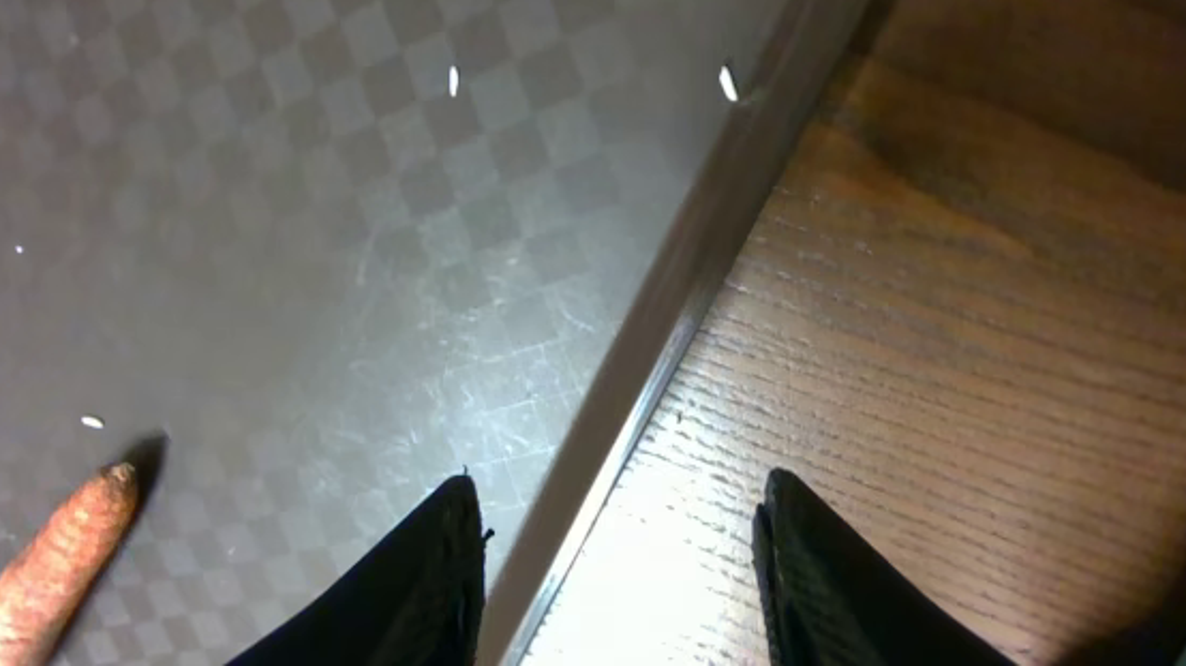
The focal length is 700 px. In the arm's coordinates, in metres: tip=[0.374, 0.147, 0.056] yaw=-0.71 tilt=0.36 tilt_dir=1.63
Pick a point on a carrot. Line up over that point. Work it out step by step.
Carrot: at (41, 579)
Going straight down, the gripper lands at: (682, 383)
Gap right in the image ≈ -0.189 m
Gap up in the image ≈ -0.075 m
Image right, in the arm's axes = (cos(yaw), sin(yaw)) = (cos(-0.71), sin(-0.71)) = (0.758, -0.652)
Image up, in the arm's axes = (-sin(yaw), cos(yaw)) = (0.652, 0.758)
Move = gap right × image right + gap up × image up = -0.189 × (0.758, -0.652) + (-0.075) × (0.652, 0.758) = (-0.192, 0.066) m
Goal = tip + move = (0.374, 0.147) + (-0.192, 0.066) = (0.182, 0.213) m
Length of the move = √((-0.192)² + 0.066²) = 0.203 m
Lined up before moving (within 0.02 m)? 0.203 ≥ 0.02, so no
